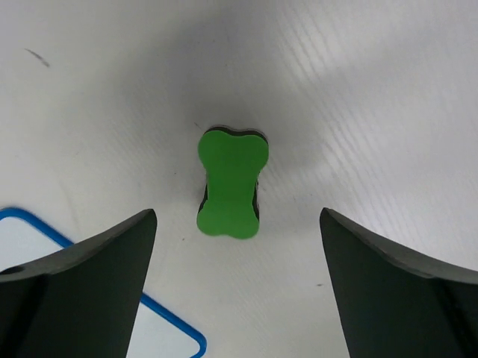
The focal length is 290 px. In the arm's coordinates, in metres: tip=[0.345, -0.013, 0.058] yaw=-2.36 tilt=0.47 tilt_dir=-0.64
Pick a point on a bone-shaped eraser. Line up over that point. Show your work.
Bone-shaped eraser: at (232, 183)
Spot straight below the gripper: (241, 190)
Error right in the image: about -0.006 m
Error up in the image: about 0.006 m
Image right, in the arm's axes = (cos(yaw), sin(yaw)) = (cos(-2.36), sin(-2.36)) = (-0.710, -0.704)
Image up, in the arm's axes = (-sin(yaw), cos(yaw)) = (0.704, -0.710)
Move = error right * image right + error up * image up = -0.006 * (-0.710, -0.704) + 0.006 * (0.704, -0.710) = (0.008, 0.000) m
New position = tip + move = (0.345, -0.013) + (0.008, 0.000) = (0.353, -0.013) m
Distance to move = sqrt(0.008^2 + 0.000^2) = 0.008 m
Lined up before the move (within 0.02 m)? 0.008 < 0.02, so yes
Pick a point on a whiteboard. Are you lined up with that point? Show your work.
Whiteboard: at (22, 239)
Spot straight below the gripper: (241, 190)
Error right in the image: about -0.176 m
Error up in the image: about -0.055 m
Image right, in the arm's axes = (cos(yaw), sin(yaw)) = (cos(-2.36), sin(-2.36)) = (-0.710, -0.704)
Image up, in the arm's axes = (-sin(yaw), cos(yaw)) = (0.704, -0.710)
Move = error right * image right + error up * image up = -0.176 * (-0.710, -0.704) + (-0.055) * (0.704, -0.710) = (0.086, 0.163) m
New position = tip + move = (0.345, -0.013) + (0.086, 0.163) = (0.431, 0.150) m
Distance to move = sqrt(0.086^2 + 0.163^2) = 0.184 m
Lined up (within 0.02 m)? 0.184 >= 0.02, so no
